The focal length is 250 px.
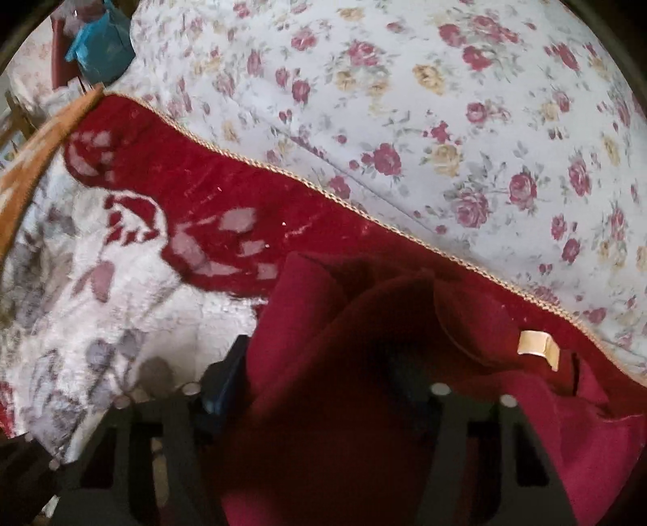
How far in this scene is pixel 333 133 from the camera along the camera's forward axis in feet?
0.587

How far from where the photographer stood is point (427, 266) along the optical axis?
18.0 cm

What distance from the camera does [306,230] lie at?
18.9cm

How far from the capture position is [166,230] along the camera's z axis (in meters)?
0.193

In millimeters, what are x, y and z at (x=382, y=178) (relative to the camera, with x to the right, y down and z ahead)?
(55, -78, 180)

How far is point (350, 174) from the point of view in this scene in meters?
0.193

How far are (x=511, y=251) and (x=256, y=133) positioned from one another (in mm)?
255

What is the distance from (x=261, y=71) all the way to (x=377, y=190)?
0.539 ft

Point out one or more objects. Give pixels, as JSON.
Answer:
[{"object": "orange-edged cloth", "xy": [32, 162]}, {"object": "garment", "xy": [344, 384]}, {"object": "teal bag", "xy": [101, 45]}, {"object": "tan neck label", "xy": [538, 348]}]

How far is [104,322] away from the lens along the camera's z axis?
0.122 metres

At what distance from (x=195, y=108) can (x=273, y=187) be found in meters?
0.168

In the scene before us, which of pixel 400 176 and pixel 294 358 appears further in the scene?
pixel 400 176

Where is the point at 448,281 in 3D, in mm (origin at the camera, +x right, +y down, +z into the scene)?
(107, 4, 175)

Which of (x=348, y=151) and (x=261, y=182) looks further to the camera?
(x=261, y=182)

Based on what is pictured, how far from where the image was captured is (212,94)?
0.208 metres

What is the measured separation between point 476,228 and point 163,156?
329 mm

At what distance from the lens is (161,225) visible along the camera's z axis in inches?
7.75

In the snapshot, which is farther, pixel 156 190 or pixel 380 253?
pixel 156 190
